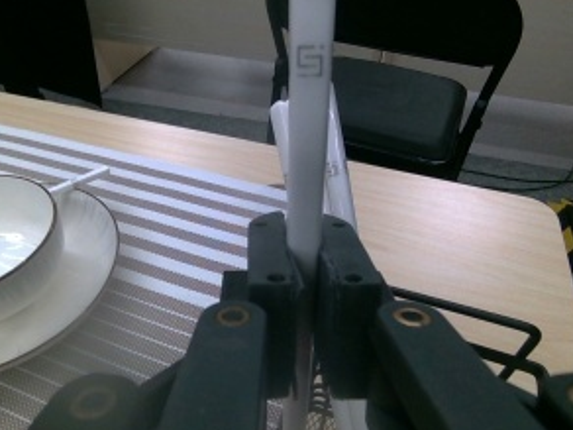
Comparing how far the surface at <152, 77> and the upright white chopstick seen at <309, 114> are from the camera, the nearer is the upright white chopstick seen at <309, 114>.
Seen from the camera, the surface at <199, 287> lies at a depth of 33 cm.
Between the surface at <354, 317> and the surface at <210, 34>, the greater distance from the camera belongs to the surface at <210, 34>.
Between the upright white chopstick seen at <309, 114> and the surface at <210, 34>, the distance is 164 cm.
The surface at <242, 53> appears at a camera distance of 158 cm.
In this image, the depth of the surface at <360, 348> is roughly 8 cm.
